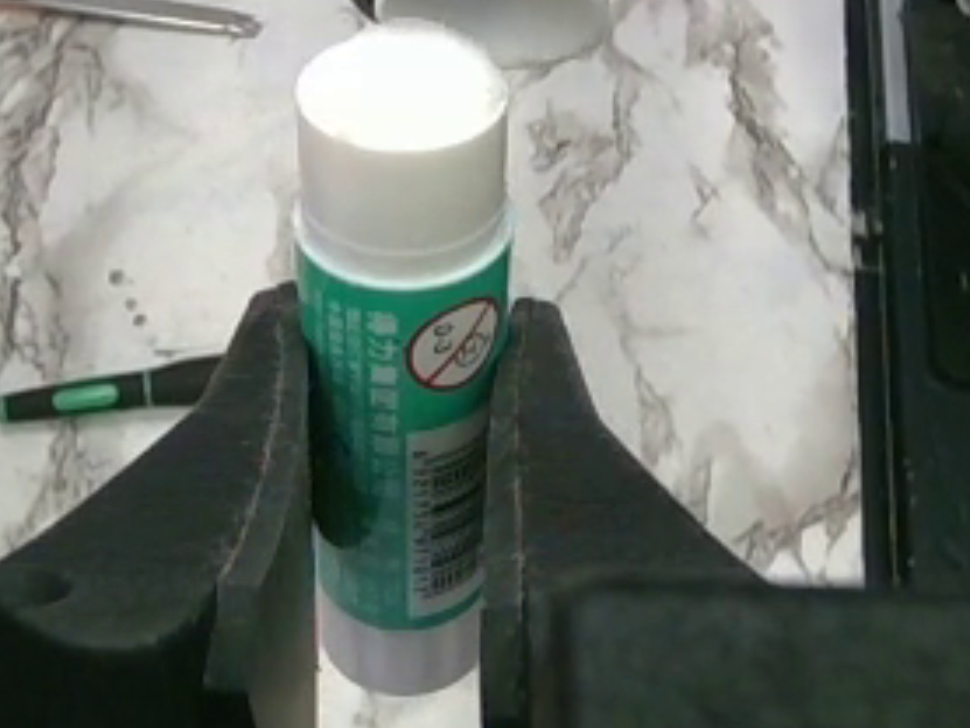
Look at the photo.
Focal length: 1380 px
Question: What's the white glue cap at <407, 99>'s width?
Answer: Around 0.017 m.

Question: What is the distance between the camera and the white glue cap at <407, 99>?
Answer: Around 0.109 m.

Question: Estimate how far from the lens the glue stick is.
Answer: Around 0.110 m.

